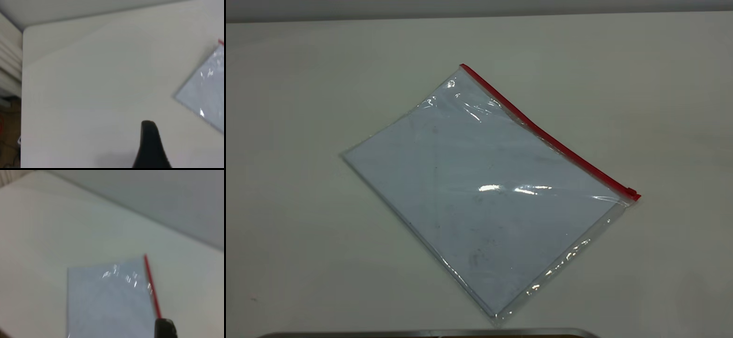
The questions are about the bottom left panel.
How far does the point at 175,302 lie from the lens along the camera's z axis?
27.78 inches

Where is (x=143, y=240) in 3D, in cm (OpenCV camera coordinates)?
(10.1, -4.2, 86.6)

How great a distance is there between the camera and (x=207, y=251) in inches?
32.89

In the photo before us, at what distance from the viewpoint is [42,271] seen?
0.776m

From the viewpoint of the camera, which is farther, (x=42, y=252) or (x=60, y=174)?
(x=60, y=174)

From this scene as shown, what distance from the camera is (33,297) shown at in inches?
28.14

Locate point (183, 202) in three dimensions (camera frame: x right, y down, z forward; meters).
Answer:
(0.213, -0.152, 0.821)

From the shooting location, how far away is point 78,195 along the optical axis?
1.032 m

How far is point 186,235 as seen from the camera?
0.884 meters

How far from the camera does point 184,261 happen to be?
2.649 ft

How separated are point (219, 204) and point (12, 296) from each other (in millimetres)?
603

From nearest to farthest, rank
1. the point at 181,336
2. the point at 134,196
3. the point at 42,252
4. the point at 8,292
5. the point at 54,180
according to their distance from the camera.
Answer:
1. the point at 181,336
2. the point at 8,292
3. the point at 42,252
4. the point at 134,196
5. the point at 54,180

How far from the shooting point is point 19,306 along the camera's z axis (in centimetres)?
69.6

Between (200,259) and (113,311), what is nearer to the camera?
(113,311)

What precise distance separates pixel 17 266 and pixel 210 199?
0.572 m

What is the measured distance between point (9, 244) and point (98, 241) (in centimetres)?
26.9

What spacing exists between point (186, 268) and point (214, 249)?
126 millimetres

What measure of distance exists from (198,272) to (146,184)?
12.46 inches

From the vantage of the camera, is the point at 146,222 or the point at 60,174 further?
the point at 60,174

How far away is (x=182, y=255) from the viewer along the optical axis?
82.2cm

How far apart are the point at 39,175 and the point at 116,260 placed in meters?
0.544

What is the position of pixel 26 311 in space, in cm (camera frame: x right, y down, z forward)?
(-21.2, 14.3, 68.7)

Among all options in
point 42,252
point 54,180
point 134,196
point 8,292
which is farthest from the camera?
point 54,180
